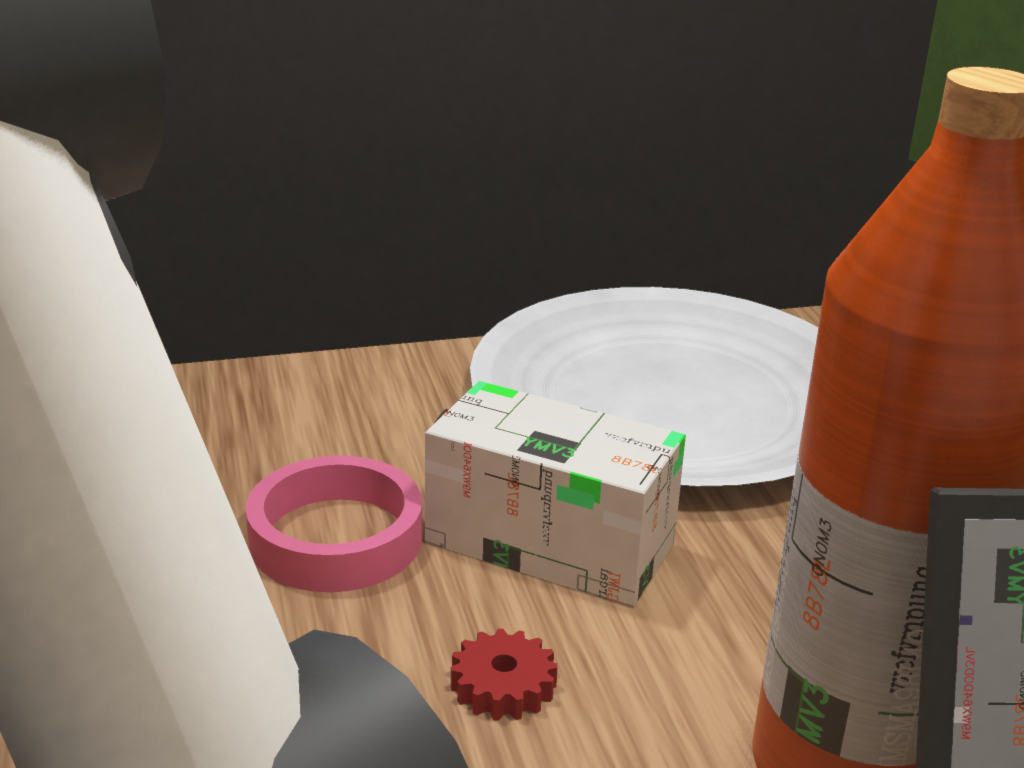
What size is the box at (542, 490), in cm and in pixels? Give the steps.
Real span ≈ 13.9 cm
Opposite edges: (425, 460), (675, 525)
Apparent span = √((675 - 425)² + (525 - 460)²) = 258 px
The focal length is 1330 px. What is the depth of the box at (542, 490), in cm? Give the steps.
Distance = focal length × real span / apparent span = 1330 × 13.9 / 258 = 71.7 cm
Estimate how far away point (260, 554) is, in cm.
69.9
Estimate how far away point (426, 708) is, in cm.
29.5
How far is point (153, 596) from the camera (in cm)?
26.6
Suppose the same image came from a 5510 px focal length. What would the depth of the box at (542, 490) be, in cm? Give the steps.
Distance = focal length × real span / apparent span = 5510 × 13.9 / 258 = 296.9 cm
